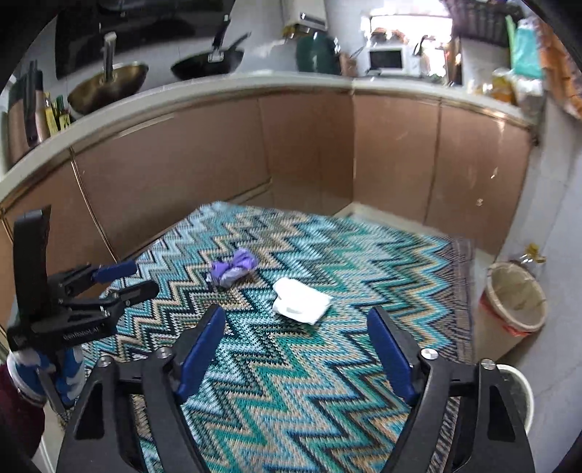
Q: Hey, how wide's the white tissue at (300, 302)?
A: The white tissue at (300, 302): about 6.6cm.
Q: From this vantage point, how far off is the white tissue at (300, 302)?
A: Roughly 25.8cm from the viewpoint.
